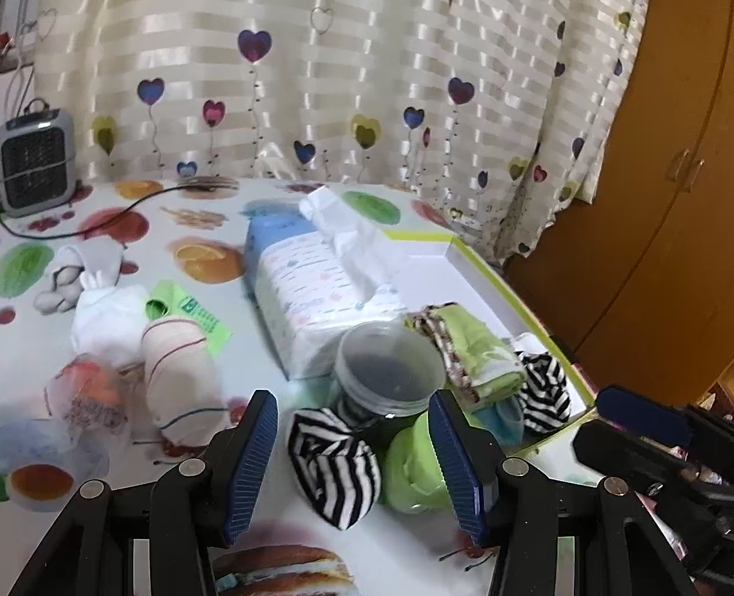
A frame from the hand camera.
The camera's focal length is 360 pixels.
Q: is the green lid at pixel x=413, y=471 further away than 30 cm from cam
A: No.
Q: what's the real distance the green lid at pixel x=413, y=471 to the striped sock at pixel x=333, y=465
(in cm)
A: 4.7
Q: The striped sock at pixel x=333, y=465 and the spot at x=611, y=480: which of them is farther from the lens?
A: striped sock at pixel x=333, y=465
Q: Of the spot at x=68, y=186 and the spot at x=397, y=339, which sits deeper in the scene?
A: spot at x=68, y=186
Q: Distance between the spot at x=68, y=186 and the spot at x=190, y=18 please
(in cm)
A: 32.2
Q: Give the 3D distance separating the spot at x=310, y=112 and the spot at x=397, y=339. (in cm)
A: 53.2
